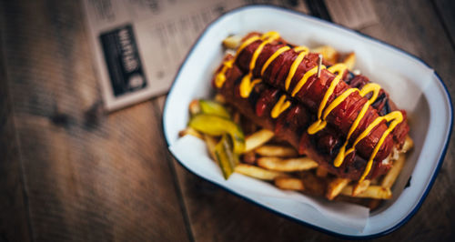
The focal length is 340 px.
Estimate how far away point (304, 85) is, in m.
0.242
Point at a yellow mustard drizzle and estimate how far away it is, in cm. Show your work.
Pixel: (322, 105)
Edge pixels: (237, 51), (386, 135)
Span in pixels = √((386 - 237)² + (135 - 51)²) = 171 px
Physical span ≈ 13.0 cm
Depth = focal length × physical span / span in pixels = 340 × 13.0 / 171 = 25.8 cm
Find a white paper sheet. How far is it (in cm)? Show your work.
Pixel: (266, 190)
Edge pixels: (169, 148), (364, 225)
Span in pixels = √((364 - 169)² + (225 - 148)²) = 210 px
Physical span ≈ 17.2 cm
Depth = focal length × physical span / span in pixels = 340 × 17.2 / 210 = 27.8 cm
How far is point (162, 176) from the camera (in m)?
0.344
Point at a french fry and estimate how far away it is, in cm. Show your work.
Pixel: (287, 164)
Edge pixels: (257, 163), (317, 165)
Span in pixels = √((317 - 257)² + (165 - 163)²) = 60 px
Physical span ≈ 4.8 cm
Depth = focal length × physical span / span in pixels = 340 × 4.8 / 60 = 27.2 cm
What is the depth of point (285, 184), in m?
0.273
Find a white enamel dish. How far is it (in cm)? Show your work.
Pixel: (370, 63)
Edge pixels: (187, 57), (444, 150)
Span in pixels = √((444 - 187)² + (150 - 57)²) = 273 px
Physical span ≈ 22.7 cm
Depth = focal length × physical span / span in pixels = 340 × 22.7 / 273 = 28.3 cm
